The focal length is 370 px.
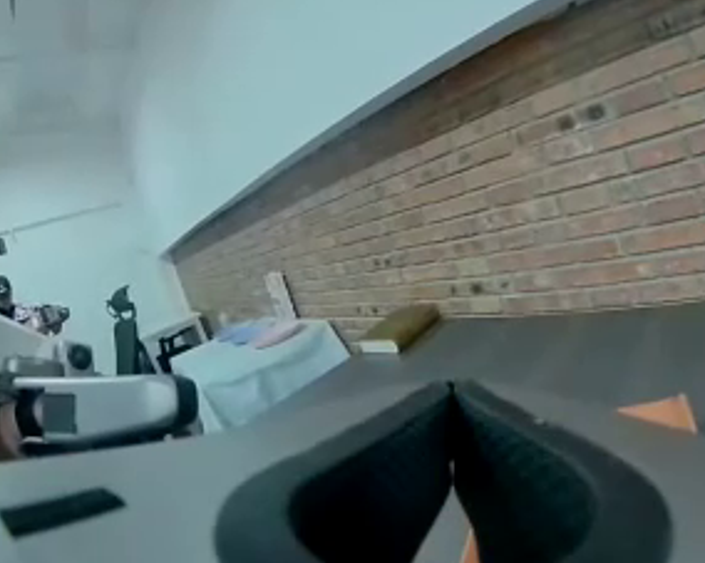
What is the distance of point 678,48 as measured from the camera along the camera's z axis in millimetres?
403

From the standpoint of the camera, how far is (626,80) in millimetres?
503

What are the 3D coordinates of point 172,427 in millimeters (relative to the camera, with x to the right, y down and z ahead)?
(-85, 69, 175)

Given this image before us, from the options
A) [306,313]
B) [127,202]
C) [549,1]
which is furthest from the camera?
[127,202]

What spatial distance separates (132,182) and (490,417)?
15.634 feet

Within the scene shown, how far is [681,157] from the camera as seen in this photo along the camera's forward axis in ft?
1.58

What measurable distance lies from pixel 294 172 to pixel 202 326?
2.65 meters

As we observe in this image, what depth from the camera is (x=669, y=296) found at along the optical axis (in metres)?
0.60

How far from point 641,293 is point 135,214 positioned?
4.58 meters

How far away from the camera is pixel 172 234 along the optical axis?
3.11 m

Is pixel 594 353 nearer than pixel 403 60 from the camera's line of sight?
Yes

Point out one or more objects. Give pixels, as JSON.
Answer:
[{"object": "box", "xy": [659, 415]}]

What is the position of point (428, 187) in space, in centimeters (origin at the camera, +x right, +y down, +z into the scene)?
(20.6, -26.1, 100.4)

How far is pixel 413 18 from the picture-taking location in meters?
0.68

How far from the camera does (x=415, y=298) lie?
4.025ft

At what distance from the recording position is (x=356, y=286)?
1474 millimetres

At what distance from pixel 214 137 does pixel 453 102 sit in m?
1.33

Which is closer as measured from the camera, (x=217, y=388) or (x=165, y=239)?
(x=217, y=388)
